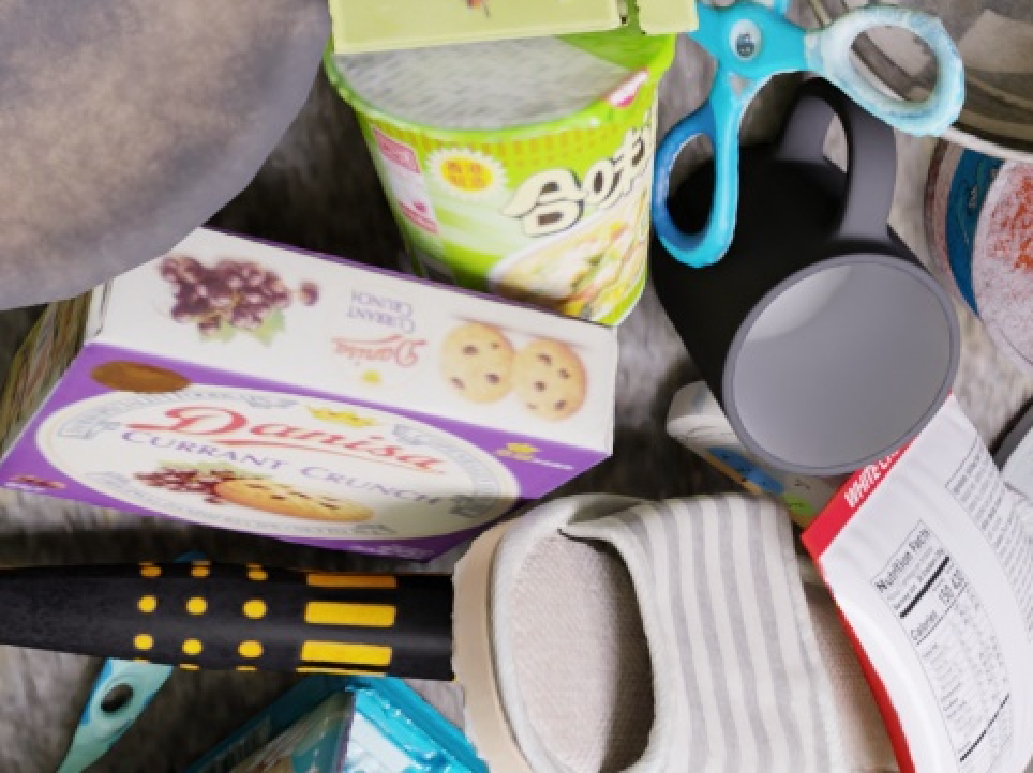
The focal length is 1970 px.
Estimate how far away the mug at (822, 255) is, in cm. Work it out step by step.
Edge pixels: (742, 152), (906, 444)
True size ≈ 10.8 cm
Size in the image = √((906 - 742)² + (444 - 152)²) = 335 px
Distance from the camera = focal length × true size / size in the image = 1970 × 10.8 / 335 = 63.5 cm
